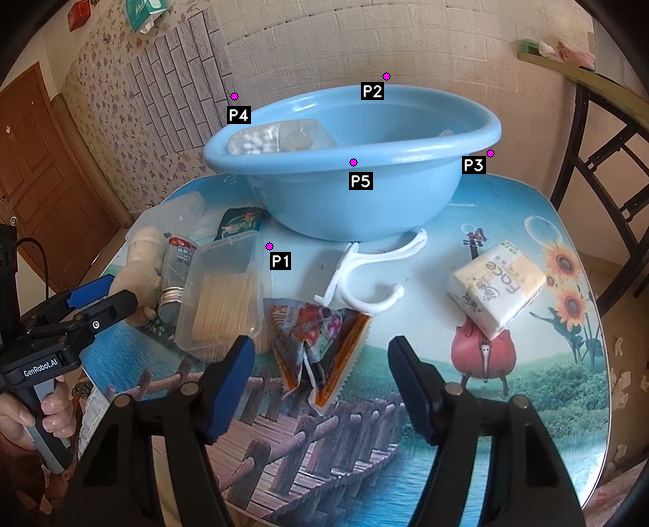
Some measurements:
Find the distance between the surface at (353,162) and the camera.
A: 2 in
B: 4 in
B: 4 in
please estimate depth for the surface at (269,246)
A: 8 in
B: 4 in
A: 8 in
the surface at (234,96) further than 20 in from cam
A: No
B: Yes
B: Yes
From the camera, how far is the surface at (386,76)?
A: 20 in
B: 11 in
A: 20 in
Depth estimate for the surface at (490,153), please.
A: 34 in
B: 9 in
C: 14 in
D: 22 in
D: 22 in
